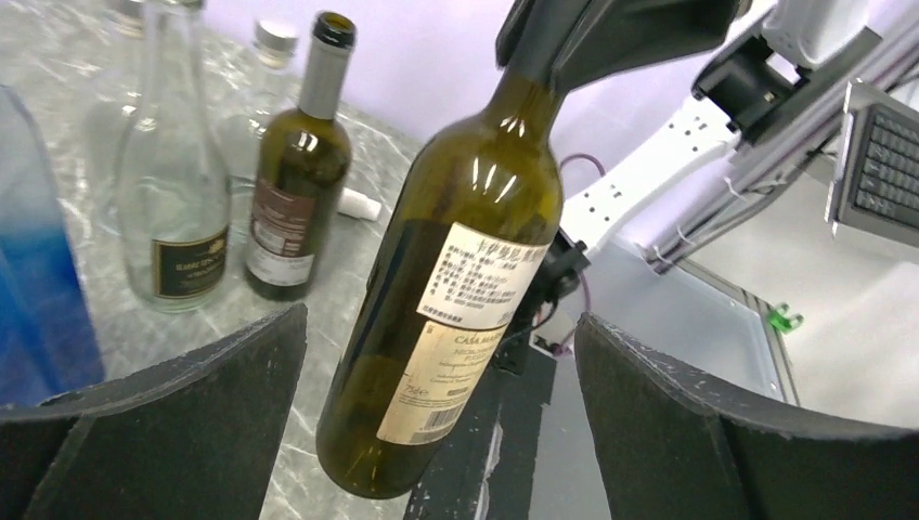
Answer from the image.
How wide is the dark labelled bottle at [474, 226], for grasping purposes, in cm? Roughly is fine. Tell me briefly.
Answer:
The physical width of the dark labelled bottle at [474, 226] comes out to 7 centimeters.
